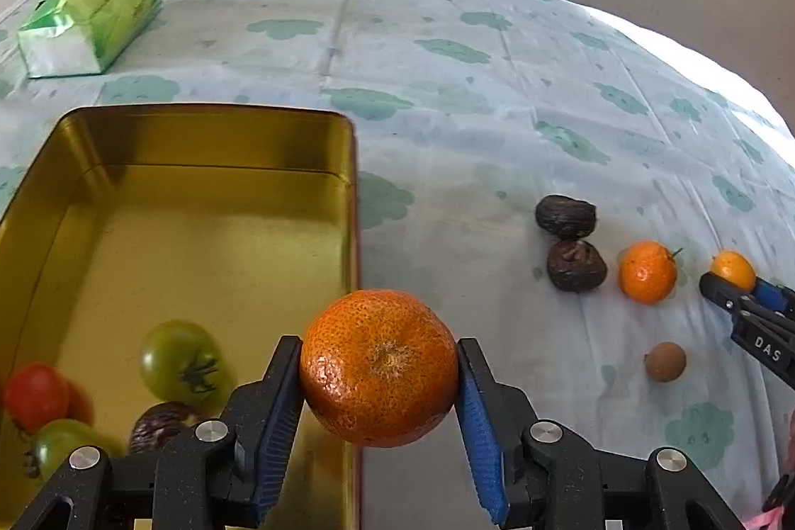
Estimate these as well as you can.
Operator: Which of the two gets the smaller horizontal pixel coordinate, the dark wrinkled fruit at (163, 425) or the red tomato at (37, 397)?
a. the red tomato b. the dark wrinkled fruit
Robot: a. the red tomato
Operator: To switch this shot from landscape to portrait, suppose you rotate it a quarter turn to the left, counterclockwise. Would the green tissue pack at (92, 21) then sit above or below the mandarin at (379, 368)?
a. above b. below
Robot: b. below
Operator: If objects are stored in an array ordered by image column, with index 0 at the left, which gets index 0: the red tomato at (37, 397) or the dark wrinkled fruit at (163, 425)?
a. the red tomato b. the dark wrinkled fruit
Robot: a. the red tomato
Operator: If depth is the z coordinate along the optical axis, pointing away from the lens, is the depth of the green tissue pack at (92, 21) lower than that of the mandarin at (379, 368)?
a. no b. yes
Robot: a. no
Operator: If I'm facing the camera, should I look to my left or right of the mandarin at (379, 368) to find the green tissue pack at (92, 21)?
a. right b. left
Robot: a. right
